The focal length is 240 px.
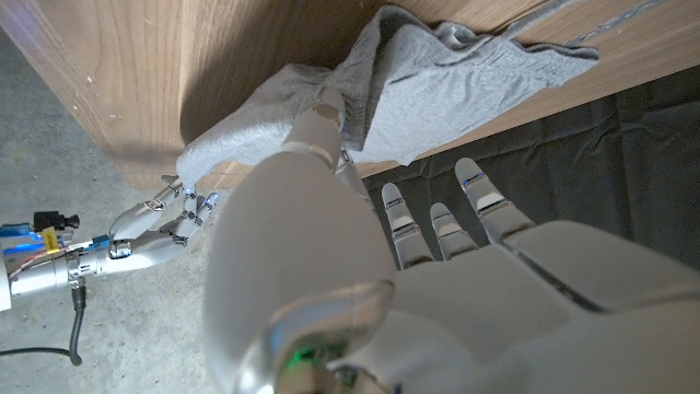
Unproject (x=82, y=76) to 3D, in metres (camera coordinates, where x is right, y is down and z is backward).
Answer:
(-0.260, -0.118, -0.235)

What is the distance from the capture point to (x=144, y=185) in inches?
26.97

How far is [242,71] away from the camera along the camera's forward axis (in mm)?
253

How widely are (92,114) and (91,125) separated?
0.040 m

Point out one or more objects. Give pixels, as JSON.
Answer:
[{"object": "shorts", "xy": [439, 71]}]

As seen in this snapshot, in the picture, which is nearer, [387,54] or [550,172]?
[387,54]

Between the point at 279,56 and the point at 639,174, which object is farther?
the point at 639,174

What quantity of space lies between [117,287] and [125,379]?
0.237 m

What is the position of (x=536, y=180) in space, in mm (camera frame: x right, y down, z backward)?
(392, -56, -512)

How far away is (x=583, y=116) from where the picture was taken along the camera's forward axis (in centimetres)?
45.1

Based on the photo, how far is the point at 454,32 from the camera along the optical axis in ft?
0.737

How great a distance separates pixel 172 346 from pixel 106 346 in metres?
0.152

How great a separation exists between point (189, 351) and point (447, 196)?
904 millimetres

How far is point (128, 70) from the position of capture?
23.4 cm

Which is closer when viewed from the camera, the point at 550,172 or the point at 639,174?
the point at 639,174

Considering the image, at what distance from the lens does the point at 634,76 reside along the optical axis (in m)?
0.363

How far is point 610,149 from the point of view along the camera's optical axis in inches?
16.68

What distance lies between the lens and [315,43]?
0.226 metres
